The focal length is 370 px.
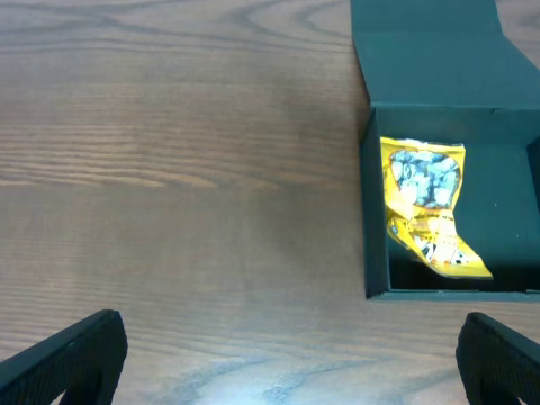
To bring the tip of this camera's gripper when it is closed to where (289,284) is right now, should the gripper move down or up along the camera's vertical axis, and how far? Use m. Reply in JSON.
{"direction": "down", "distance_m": 0.052}

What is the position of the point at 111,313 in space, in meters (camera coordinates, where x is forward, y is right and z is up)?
(0.093, -0.040, -0.028)

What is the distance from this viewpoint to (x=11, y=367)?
0.215ft

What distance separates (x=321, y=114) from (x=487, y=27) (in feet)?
0.865

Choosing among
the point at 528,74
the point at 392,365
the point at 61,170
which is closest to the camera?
the point at 392,365

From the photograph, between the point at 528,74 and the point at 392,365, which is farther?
the point at 528,74

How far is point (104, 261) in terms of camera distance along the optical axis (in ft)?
1.331

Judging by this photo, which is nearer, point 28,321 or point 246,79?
point 28,321

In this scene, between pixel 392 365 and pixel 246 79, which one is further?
pixel 246 79

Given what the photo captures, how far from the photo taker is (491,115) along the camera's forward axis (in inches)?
14.06

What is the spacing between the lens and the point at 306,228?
0.401 meters

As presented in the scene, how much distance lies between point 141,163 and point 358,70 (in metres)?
0.294

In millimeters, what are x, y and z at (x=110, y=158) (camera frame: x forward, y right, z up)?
(446, -190, 53)

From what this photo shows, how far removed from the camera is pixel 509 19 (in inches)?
18.66

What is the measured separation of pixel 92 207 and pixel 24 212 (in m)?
0.080

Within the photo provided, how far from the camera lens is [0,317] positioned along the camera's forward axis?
395mm

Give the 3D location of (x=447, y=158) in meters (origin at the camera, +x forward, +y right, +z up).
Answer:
(0.378, 0.189, 0.047)

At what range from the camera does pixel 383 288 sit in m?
0.311

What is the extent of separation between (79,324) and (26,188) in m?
0.434

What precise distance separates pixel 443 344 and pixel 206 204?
0.289 metres

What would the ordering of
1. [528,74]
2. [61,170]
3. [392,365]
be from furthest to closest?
[61,170] > [528,74] > [392,365]

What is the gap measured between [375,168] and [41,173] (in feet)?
1.266

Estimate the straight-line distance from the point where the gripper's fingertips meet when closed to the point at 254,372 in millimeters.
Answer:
297

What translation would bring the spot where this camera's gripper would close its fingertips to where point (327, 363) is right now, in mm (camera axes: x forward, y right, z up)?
(261, 53, -125)

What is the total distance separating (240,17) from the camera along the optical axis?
0.502 metres

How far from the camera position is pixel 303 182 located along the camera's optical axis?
41.8 cm

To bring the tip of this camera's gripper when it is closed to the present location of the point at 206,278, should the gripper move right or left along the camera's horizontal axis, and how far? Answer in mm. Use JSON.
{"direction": "left", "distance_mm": 71}
